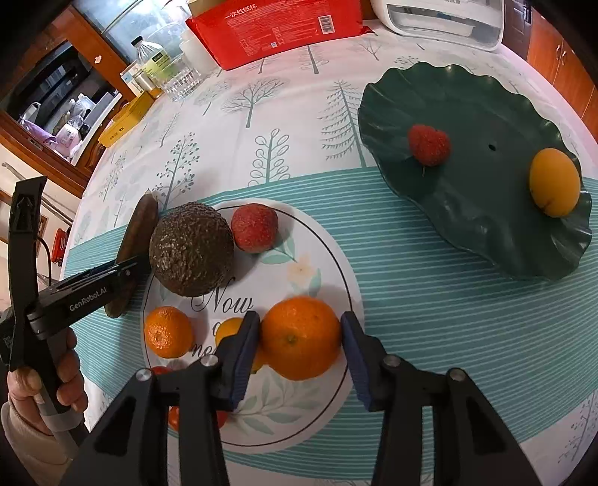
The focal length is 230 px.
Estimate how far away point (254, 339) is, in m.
0.101
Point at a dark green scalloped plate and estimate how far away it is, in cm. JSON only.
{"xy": [476, 199], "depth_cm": 12.1}
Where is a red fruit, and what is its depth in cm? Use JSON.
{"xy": [254, 223], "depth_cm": 14.0}
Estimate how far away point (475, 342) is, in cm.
10.3
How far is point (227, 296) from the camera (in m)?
0.161
